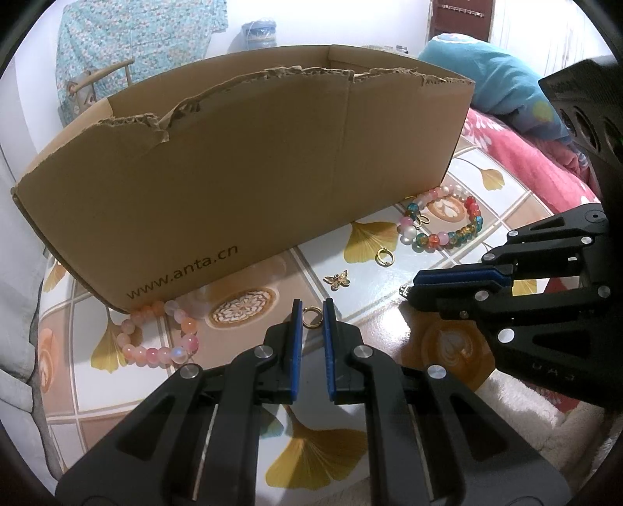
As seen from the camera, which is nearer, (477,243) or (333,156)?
(333,156)

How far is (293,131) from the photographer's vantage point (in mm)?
96

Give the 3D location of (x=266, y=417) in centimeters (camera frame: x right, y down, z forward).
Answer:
(-2.3, 8.2, 9.3)

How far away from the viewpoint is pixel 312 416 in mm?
94

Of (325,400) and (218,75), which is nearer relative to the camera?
(325,400)

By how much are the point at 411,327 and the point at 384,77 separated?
0.136 metres

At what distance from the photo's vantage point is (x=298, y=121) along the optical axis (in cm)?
9.3

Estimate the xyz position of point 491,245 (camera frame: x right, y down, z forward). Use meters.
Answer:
(0.155, -0.002, 0.165)

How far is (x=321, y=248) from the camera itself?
0.528ft

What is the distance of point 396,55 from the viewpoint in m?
0.173

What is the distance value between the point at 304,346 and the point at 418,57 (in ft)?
2.052

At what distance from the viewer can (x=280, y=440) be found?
0.086 m

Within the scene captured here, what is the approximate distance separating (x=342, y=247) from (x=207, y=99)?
123mm

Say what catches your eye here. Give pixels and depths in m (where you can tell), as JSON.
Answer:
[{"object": "counter", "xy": [285, 425], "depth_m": 0.091}, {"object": "cardboard box", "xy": [242, 186], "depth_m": 0.104}, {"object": "pink bracelet", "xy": [156, 345]}, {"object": "multicolour bracelet", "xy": [444, 238]}]

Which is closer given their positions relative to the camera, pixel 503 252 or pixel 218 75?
pixel 503 252

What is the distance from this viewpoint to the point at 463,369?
0.343 ft

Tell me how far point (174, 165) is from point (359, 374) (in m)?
0.102

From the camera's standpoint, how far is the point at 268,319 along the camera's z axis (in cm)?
12.8
